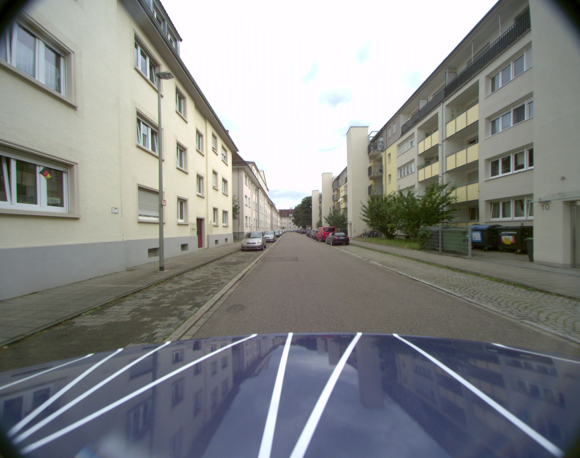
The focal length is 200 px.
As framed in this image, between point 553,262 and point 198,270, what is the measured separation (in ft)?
43.0

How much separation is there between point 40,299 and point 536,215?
15291 mm

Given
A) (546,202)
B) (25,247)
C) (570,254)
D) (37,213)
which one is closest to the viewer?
(25,247)

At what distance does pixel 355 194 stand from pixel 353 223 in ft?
13.5

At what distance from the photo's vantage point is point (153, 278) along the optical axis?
686 cm

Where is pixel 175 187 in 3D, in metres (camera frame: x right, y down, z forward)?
(-6.26, -2.39, 11.08)

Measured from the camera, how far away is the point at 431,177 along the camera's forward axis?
62.4 ft

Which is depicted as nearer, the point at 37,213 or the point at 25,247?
the point at 25,247

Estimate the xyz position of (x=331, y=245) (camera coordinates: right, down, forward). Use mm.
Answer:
(4047, 1438, 20188)

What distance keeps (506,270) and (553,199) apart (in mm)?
2834

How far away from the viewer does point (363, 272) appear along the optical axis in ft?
26.5

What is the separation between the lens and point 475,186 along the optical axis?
14436 mm

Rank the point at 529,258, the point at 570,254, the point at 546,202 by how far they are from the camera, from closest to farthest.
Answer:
the point at 570,254, the point at 546,202, the point at 529,258

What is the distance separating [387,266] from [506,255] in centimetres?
644

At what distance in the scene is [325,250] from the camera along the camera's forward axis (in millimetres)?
16212

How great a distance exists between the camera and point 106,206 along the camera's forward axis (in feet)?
21.7

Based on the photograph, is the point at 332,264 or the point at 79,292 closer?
the point at 79,292

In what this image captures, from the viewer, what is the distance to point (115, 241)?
22.9 feet

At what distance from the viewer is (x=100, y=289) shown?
556cm

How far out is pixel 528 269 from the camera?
7.48 meters

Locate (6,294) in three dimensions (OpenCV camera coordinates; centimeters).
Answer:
(-587, 131, 420)

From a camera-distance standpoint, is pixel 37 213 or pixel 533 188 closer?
pixel 37 213

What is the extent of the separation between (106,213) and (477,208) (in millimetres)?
23078
